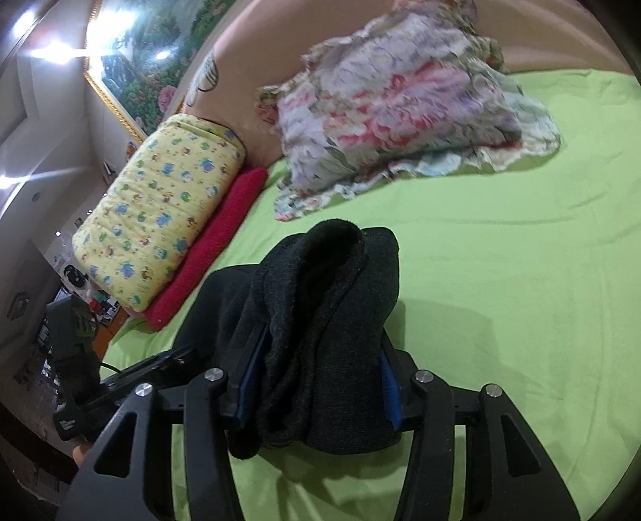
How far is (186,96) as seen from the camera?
1.661 ft

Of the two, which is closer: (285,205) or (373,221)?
(373,221)

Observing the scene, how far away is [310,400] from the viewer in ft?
0.29

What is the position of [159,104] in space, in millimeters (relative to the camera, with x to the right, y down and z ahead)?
(-758, -763, 811)

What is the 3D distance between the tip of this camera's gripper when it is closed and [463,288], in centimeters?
11.6

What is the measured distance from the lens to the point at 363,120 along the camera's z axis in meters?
0.28

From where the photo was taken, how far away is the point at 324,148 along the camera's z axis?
329 millimetres

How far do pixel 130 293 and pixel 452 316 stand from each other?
543 millimetres

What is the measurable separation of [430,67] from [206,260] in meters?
0.52

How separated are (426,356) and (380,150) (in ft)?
0.81

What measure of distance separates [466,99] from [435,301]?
22.9 cm

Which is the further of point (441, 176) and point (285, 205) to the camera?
point (285, 205)

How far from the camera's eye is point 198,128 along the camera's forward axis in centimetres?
52.7

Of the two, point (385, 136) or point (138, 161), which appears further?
point (138, 161)

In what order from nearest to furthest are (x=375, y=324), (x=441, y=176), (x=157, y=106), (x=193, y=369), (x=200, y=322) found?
(x=375, y=324) → (x=193, y=369) → (x=200, y=322) → (x=441, y=176) → (x=157, y=106)

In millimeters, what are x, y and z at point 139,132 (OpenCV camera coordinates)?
(-1075, -789, 1037)

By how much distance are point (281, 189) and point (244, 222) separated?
0.12 metres

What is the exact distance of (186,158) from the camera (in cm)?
51.2

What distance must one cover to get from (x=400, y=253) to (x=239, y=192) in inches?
17.45

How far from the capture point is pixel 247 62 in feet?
1.16

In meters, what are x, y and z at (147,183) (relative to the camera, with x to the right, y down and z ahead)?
(-0.418, -0.197, 0.476)

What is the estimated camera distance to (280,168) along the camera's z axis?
0.54 m

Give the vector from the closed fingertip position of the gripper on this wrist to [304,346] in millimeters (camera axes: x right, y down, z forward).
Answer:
(-7, -1, -29)

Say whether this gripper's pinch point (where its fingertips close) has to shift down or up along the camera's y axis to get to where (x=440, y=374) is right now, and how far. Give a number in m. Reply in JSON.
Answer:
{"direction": "down", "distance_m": 0.037}

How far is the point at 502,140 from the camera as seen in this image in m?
0.20

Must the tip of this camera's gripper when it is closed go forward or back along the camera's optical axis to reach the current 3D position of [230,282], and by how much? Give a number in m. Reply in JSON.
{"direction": "forward", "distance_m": 0.070}

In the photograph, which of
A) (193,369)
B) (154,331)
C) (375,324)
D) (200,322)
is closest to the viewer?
(375,324)
